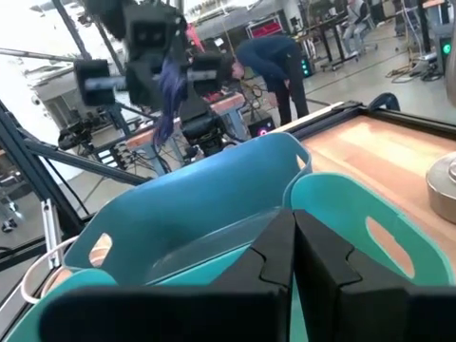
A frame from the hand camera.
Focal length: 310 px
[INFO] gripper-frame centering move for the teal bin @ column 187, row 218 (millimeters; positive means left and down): [+134, +186]
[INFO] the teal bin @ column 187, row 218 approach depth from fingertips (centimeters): 33.1
